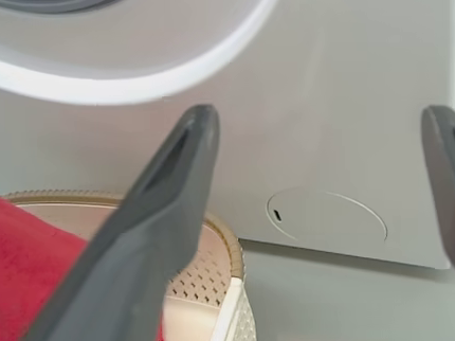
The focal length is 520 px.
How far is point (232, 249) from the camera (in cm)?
37.9
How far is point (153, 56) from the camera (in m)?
0.38
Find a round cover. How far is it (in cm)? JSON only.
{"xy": [326, 218], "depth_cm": 45.4}
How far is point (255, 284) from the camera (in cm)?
52.3
